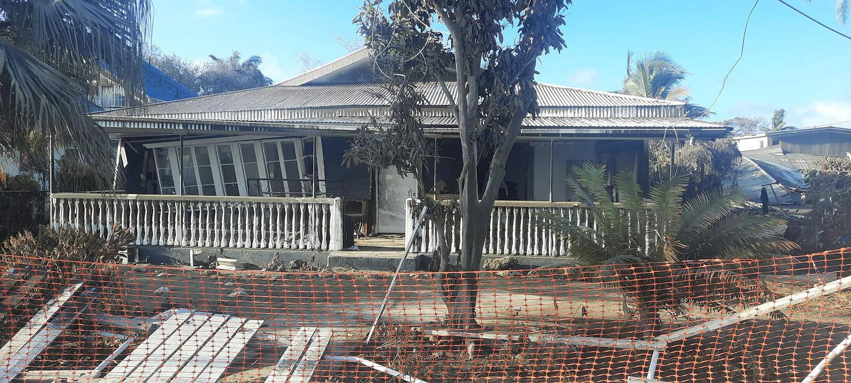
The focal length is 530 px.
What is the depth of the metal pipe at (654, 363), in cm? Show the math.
Edge pixels: (655, 349), (650, 382)
Real size ~ 30.0 cm
Size in the image = sqrt((655 - 650)**2 + (382 - 349)**2) = 33 px
Distance from the camera = focal length * real size / size in the image = 530 * 30.0 / 33 = 481.8 cm
